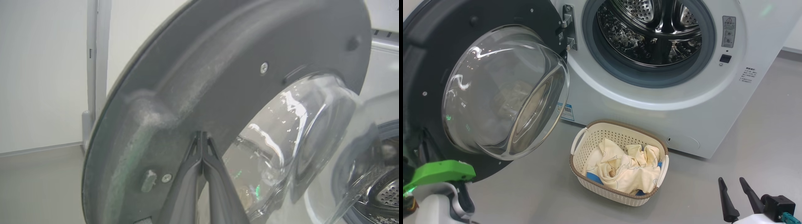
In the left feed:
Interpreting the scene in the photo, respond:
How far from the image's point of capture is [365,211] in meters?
0.320

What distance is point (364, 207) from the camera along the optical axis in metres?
0.324
